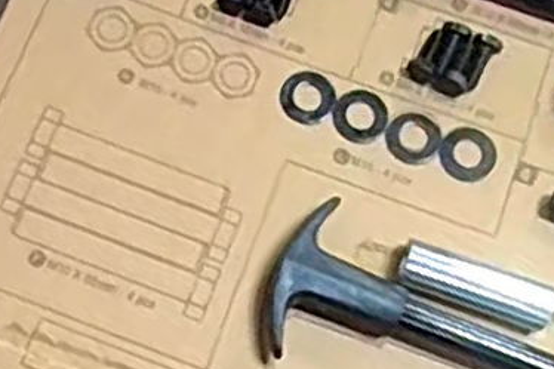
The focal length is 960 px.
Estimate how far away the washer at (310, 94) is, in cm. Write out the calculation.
Edge pixels: (278, 97), (336, 97)
True size ≈ 2.1 cm
Size in the image = 336 − 278 = 58 px
Distance from the camera = focal length × true size / size in the image = 960 × 2.1 / 58 = 34.8 cm
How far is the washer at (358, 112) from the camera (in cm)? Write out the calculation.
Edge pixels: (331, 116), (388, 116)
True size ≈ 2.0 cm
Size in the image = 388 − 331 = 57 px
Distance from the camera = focal length × true size / size in the image = 960 × 2.0 / 57 = 33.7 cm
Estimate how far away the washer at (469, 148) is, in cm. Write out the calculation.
Edge pixels: (438, 154), (496, 154)
True size ≈ 2.1 cm
Size in the image = 496 − 438 = 58 px
Distance from the camera = focal length × true size / size in the image = 960 × 2.1 / 58 = 34.8 cm
